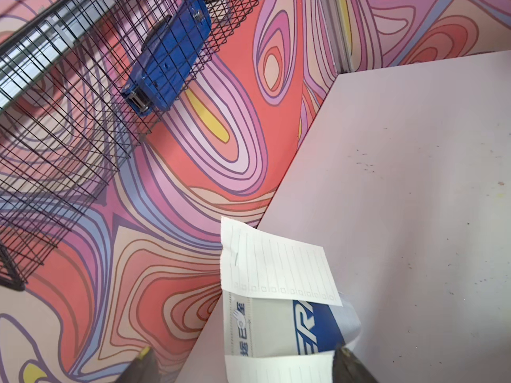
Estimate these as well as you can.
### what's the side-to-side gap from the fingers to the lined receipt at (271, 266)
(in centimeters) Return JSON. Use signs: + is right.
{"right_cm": 2.9}

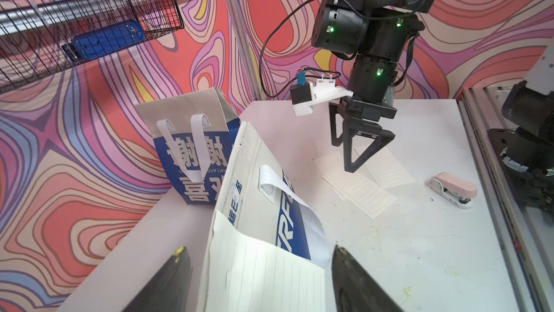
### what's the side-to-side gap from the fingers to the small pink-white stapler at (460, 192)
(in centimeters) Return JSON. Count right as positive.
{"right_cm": 35.1}

